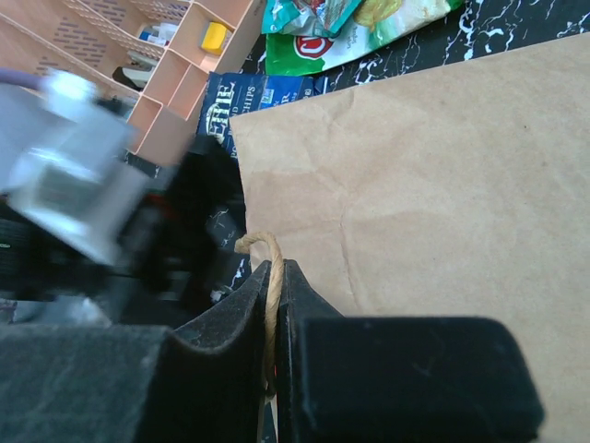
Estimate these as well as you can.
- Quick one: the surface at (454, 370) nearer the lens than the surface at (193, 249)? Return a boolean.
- true
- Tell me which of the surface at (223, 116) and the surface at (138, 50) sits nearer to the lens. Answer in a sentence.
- Of the two, the surface at (223, 116) and the surface at (138, 50), the one nearest the camera is the surface at (223, 116).
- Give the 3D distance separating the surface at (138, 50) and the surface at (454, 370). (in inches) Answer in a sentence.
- Going straight from the surface at (138, 50) to the surface at (454, 370) covers 30.7in.
